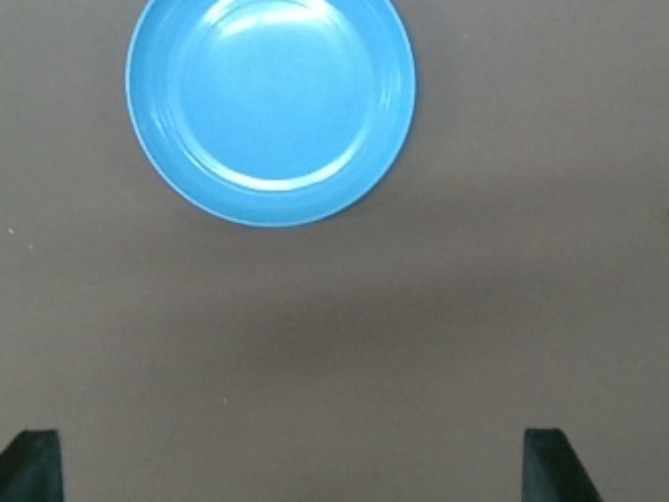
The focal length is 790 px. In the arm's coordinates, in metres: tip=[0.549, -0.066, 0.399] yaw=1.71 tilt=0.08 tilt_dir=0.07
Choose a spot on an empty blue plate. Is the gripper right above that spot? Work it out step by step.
Empty blue plate: pixel (271, 81)
Spot straight below the gripper: (332, 146)
Offset right in the image ≈ -0.041 m
Offset up in the image ≈ 0.046 m
Image right, in the arm's axes = (cos(yaw), sin(yaw)) = (cos(1.71), sin(1.71)) = (-0.139, 0.990)
Image up, in the arm's axes = (-sin(yaw), cos(yaw)) = (-0.990, -0.139)
Move = offset right × image right + offset up × image up = -0.041 × (-0.139, 0.990) + 0.046 × (-0.990, -0.139) = (-0.040, -0.047) m
New position = tip + move = (0.549, -0.066) + (-0.040, -0.047) = (0.509, -0.113) m
Distance to move = √((-0.040)² + (-0.047)²) = 0.062 m
Lined up (within 0.02 m)? 0.062 ≥ 0.02, so no
